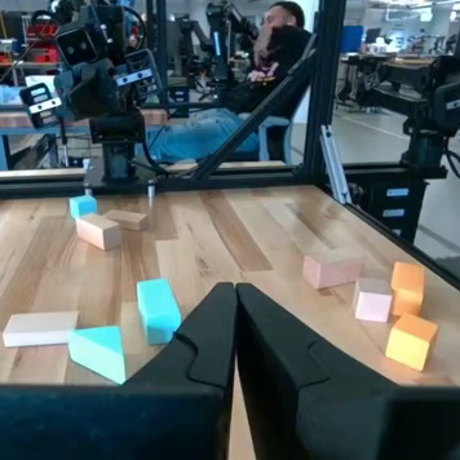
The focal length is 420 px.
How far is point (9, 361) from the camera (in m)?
0.34
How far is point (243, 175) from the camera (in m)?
0.79
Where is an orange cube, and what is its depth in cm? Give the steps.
Position in the image: (414, 331)
Opposite edges: (403, 362), (419, 318)
Size in the image = √((419 - 403)² + (362 - 318)²) = 47 px
Physical size ≈ 3.9 cm
Depth = focal length × physical size / size in the image = 420 × 3.9 / 47 = 34.9 cm
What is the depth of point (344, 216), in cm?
64.6
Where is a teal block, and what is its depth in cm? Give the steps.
Position in the image: (94, 343)
Opposite edges: (93, 329), (98, 374)
Size in the image = √((98 - 93)² + (374 - 329)²) = 45 px
Physical size ≈ 3.5 cm
Depth = focal length × physical size / size in the image = 420 × 3.5 / 45 = 32.7 cm
